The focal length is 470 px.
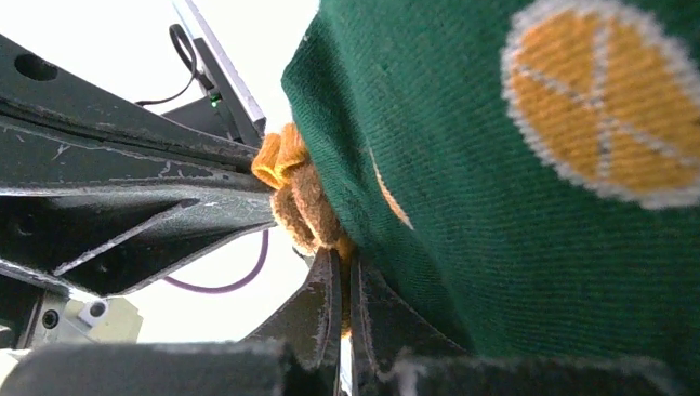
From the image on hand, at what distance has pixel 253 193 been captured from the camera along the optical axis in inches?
5.18

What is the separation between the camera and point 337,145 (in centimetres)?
11.0

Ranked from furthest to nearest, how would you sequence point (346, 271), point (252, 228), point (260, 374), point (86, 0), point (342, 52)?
1. point (86, 0)
2. point (252, 228)
3. point (346, 271)
4. point (342, 52)
5. point (260, 374)

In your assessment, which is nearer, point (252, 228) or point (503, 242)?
point (503, 242)

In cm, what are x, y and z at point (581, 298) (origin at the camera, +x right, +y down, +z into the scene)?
(3.8, 1.7, 7.6)

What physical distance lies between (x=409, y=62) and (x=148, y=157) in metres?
0.077

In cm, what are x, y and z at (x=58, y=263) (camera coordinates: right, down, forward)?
(-8.5, 1.9, 13.6)

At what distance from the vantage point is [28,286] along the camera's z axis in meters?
0.146

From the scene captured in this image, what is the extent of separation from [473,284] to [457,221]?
0.016m

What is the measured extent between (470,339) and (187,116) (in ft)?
1.187

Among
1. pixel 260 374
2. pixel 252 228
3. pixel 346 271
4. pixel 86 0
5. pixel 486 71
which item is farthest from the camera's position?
pixel 86 0

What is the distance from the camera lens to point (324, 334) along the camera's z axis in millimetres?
80

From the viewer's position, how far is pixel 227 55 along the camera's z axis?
0.364 m

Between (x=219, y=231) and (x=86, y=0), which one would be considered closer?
(x=219, y=231)

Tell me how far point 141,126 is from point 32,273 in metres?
0.054

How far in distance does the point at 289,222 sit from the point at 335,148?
30mm

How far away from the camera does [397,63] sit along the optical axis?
0.081 metres

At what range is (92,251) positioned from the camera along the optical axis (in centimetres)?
13.5

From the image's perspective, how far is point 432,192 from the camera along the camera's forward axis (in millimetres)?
91

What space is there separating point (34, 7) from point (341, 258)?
638mm

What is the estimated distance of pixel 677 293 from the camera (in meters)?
0.062

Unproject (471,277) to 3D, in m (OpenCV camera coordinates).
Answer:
(0.025, 0.016, 0.096)

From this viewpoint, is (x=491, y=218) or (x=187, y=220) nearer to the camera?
(x=491, y=218)
